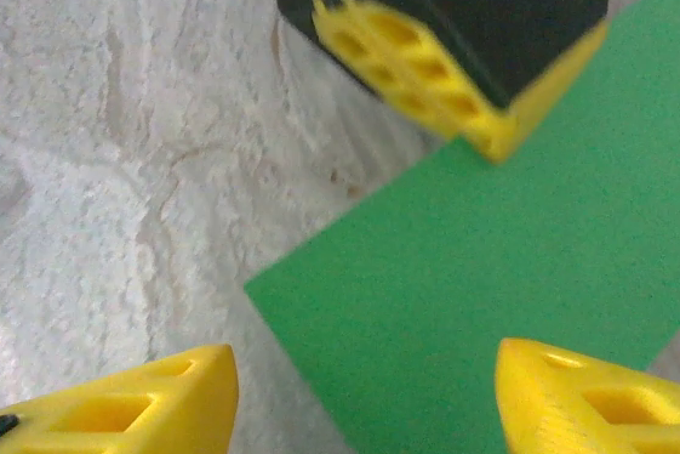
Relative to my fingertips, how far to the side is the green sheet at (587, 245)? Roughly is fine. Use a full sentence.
The lateral offset of the green sheet from the gripper fingertips is 7 cm to the right.
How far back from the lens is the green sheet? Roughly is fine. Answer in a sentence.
The distance from the camera to the green sheet comes out to 14 cm.
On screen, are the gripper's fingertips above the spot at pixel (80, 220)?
No.
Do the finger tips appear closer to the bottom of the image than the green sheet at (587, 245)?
Yes.
